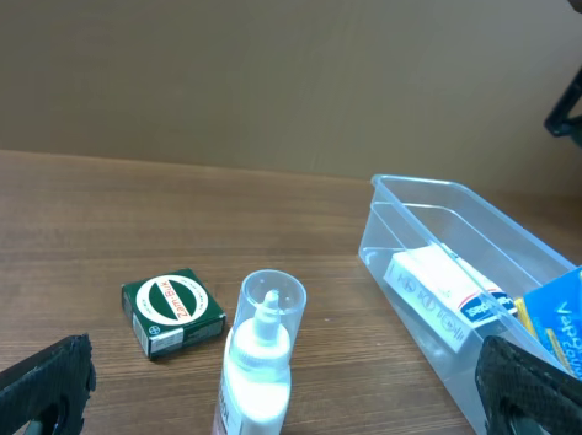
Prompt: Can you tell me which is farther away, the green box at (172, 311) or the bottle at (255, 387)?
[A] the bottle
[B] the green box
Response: B

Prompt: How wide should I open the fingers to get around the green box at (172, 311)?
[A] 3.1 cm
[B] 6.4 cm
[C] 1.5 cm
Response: B

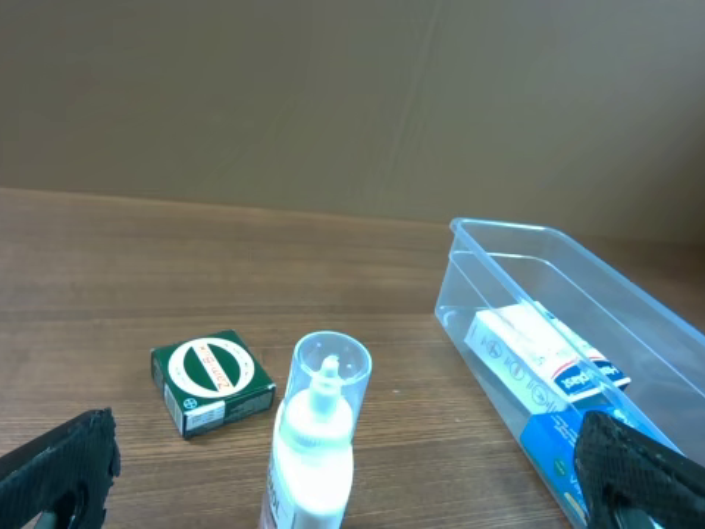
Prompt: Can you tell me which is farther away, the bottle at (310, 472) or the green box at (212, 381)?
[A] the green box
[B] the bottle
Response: A

